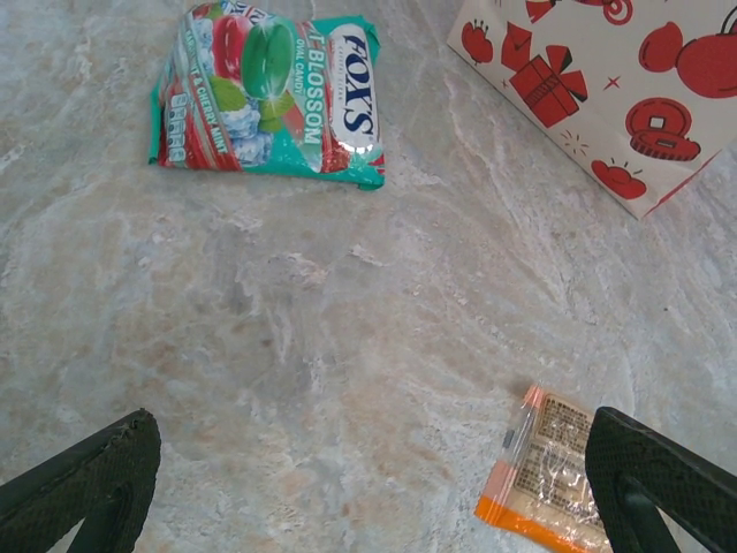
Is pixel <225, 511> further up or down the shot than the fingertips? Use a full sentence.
In the shot, pixel <225, 511> appears further down.
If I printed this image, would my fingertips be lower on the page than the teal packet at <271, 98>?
Yes.
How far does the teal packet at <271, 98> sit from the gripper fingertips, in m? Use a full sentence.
The gap between the jaw tips and the teal packet at <271, 98> is about 0.238m.
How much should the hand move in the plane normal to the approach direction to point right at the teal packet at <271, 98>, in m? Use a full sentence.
To center the teal packet at <271, 98> on the tool axis, the gripper moves 0.061m left and 0.044m up.
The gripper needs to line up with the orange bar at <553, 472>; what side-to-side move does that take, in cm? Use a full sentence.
For the fingers to line up with the orange bar at <553, 472>, the hand should shift 9.5cm right.
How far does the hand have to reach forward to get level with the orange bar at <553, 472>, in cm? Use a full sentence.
The orange bar at <553, 472> lies ahead of the gripper tips, along the gripper axis, by 9.2cm.
